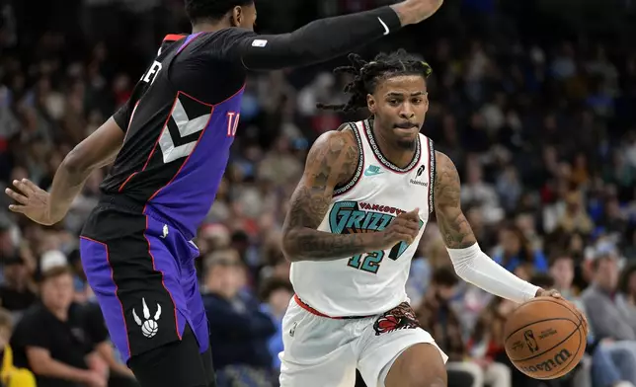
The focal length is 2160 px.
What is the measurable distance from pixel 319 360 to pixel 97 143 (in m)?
2.12

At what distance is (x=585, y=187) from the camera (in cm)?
3516

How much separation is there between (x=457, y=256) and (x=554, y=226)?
20.0 meters

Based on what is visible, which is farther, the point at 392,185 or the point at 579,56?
the point at 579,56

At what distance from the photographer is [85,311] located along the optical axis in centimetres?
1842

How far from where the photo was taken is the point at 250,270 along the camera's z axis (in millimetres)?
25672

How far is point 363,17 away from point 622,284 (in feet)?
49.2

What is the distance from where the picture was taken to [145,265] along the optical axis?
9328 millimetres

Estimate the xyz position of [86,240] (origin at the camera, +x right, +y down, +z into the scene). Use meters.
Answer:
(-1.03, 0.21, 9.61)

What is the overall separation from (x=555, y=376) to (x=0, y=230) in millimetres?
11850

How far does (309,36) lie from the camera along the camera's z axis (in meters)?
8.30

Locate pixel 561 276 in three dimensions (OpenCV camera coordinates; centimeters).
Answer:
(259, 89, 2294)

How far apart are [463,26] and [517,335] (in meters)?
31.3

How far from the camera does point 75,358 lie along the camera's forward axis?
1733 centimetres

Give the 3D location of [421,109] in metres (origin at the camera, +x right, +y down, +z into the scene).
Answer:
(0.54, -0.44, 11.33)

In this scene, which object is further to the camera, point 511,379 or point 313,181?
point 511,379

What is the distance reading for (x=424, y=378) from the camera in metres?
10.8

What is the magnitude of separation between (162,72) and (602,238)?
790 inches

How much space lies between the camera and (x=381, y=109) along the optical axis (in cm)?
1148

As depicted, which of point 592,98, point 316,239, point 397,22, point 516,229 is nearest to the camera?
point 397,22

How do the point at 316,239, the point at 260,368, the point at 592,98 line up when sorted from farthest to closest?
the point at 592,98, the point at 260,368, the point at 316,239

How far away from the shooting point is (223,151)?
974cm

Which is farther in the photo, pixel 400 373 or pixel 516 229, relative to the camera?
pixel 516 229
